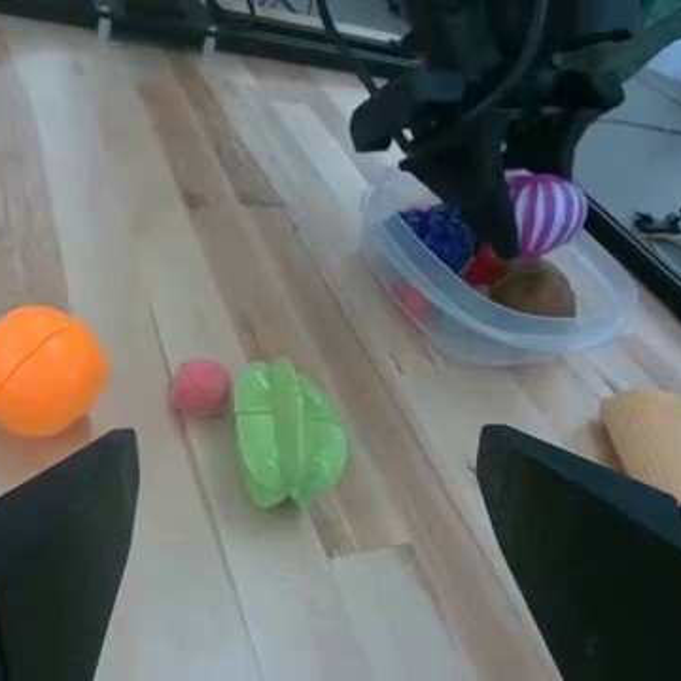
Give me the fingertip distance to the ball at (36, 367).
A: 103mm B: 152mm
B

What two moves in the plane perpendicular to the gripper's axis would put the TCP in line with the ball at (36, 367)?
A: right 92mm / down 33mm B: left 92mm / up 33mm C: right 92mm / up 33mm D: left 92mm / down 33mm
D

